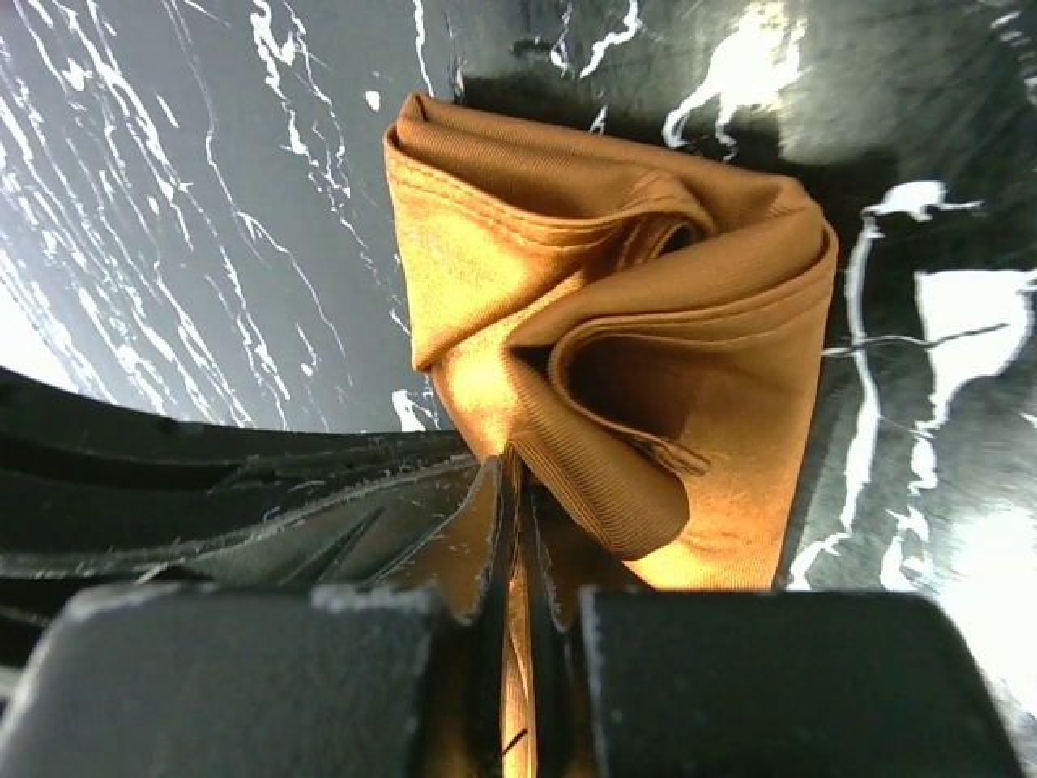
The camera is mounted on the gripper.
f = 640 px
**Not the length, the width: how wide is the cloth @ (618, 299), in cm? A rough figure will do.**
8 centimetres.

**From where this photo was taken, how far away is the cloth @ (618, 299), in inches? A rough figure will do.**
4 inches.

